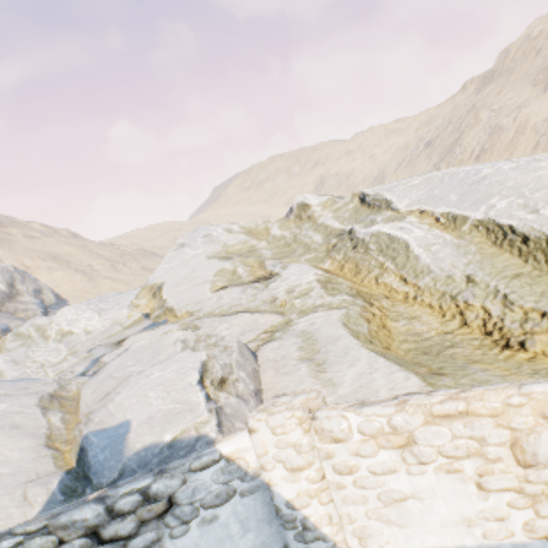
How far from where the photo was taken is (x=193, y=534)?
624cm

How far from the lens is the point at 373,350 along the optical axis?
28.8ft

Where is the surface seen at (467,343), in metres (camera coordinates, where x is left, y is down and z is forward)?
(-3.26, 1.17, 8.99)

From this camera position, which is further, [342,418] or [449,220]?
[449,220]

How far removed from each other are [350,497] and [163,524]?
200cm

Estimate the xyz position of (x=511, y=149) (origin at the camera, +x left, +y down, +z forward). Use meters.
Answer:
(-29.78, -15.51, 66.64)

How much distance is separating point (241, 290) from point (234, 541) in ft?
25.6

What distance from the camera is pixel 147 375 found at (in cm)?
880

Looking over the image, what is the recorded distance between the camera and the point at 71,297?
6115 cm

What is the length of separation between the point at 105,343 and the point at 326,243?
631 centimetres

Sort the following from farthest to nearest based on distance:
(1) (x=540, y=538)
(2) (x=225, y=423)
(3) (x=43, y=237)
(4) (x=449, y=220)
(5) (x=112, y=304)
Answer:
(3) (x=43, y=237), (5) (x=112, y=304), (4) (x=449, y=220), (2) (x=225, y=423), (1) (x=540, y=538)

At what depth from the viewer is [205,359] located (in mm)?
8424

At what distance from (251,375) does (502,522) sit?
4877 millimetres

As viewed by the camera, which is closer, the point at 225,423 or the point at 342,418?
the point at 342,418

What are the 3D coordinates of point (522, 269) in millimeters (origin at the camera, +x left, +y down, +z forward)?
(-4324, -75, 9189)

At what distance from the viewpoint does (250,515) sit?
629 centimetres

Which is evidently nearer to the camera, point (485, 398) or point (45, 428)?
point (485, 398)

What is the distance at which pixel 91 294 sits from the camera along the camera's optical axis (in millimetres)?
61949

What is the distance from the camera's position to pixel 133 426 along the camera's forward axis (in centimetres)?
799

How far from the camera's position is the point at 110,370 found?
10268 millimetres

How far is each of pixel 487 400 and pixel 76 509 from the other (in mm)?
4308

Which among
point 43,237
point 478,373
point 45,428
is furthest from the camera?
point 43,237

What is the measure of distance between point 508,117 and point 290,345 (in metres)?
76.4
